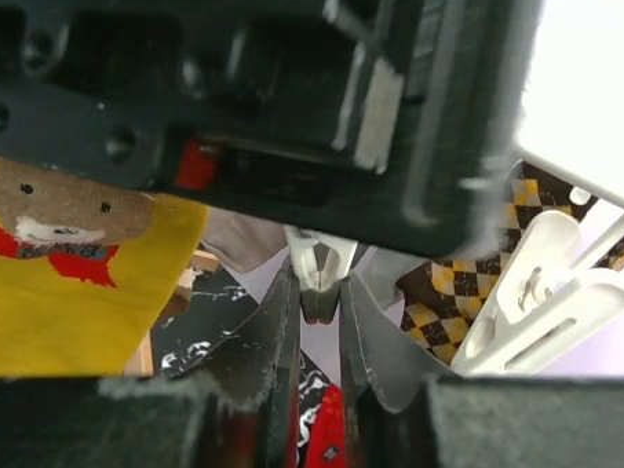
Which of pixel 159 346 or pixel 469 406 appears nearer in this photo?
pixel 469 406

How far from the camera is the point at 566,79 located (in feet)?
0.892

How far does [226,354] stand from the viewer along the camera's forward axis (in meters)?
0.089

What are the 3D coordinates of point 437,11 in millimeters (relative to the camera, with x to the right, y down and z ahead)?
(12, -21, 49)

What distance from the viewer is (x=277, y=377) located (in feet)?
0.257

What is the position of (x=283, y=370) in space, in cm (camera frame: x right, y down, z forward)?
(-0.4, 2.0, 8.2)

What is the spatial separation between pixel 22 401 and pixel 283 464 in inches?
1.82

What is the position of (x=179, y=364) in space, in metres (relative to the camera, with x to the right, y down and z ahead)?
(-0.152, 0.150, 0.632)

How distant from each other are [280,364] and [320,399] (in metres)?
0.665

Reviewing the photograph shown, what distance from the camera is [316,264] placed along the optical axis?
0.430 ft

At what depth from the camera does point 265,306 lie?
11.4cm

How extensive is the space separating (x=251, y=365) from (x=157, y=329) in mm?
603

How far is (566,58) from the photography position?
0.891 ft

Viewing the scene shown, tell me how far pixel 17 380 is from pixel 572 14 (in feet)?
1.010

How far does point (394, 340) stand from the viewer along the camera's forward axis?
9.4 centimetres

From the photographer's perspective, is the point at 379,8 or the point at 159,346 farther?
the point at 159,346

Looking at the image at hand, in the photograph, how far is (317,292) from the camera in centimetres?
13.2

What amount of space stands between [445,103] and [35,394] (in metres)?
0.040

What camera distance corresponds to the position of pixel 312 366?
0.762 metres
